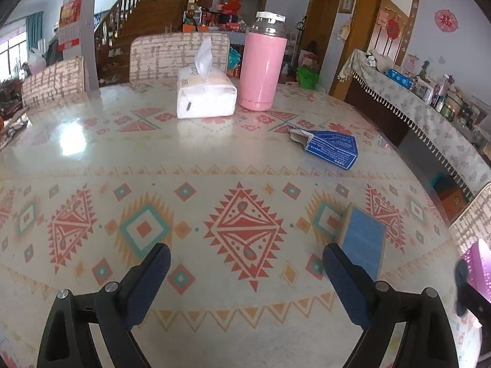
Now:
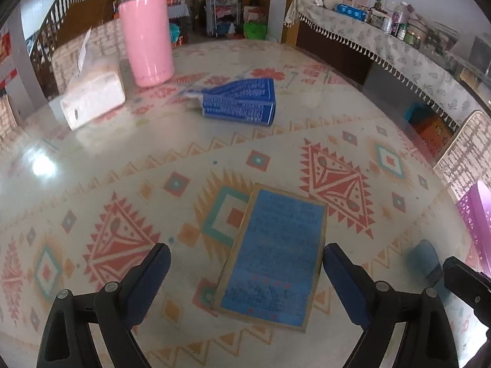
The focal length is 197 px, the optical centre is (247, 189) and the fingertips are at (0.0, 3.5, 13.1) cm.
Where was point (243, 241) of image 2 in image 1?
[345, 236]
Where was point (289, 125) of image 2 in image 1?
[358, 173]
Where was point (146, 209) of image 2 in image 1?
[270, 201]
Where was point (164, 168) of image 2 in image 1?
[281, 178]
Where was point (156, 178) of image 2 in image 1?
[276, 182]
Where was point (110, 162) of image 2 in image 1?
[230, 159]
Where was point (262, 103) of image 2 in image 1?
[349, 153]
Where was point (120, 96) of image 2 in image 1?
[231, 109]
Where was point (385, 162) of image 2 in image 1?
[413, 210]
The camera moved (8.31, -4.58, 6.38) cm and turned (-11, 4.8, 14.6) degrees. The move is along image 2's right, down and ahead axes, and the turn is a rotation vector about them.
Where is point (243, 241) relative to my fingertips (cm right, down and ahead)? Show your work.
Match in image 1: (345, 236)
Lens distortion: too large to triangulate
Depth by eye ≈ 11.0 cm
Right of the camera = (x − centre x) × depth ÷ focal length = (243 − 247) × 11.0 ÷ 197 = -0.2 cm
Down from the camera = (y − centre y) × depth ÷ focal length = (241 − 189) × 11.0 ÷ 197 = 2.9 cm
Offset = (right, down, depth) − fingertips = (-0.2, 2.9, 11.0) − (0.0, 3.5, 13.1) = (-0.2, -0.6, -2.1) cm
If I closed now, would that point be between the fingertips? maybe
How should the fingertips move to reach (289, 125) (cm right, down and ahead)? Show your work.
Match in image 1: (358, 173)
Lens distortion: too large to triangulate
Depth by eye ≈ 20.0 cm
Right of the camera ≈ 4.5 cm
Down from the camera ≈ -6.8 cm
Offset = (right, down, depth) − fingertips = (4.5, -6.8, 20.0) − (0.0, 3.5, 13.1) = (4.5, -10.3, 6.9) cm
If I closed now, would that point be between the fingertips? no
